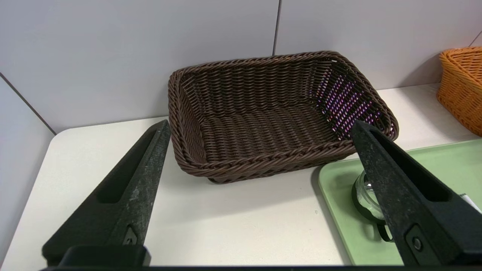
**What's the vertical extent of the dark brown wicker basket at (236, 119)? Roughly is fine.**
105 millimetres

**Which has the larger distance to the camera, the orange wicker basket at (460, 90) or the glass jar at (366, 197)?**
The orange wicker basket

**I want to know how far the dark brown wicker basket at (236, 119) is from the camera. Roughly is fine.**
443 millimetres

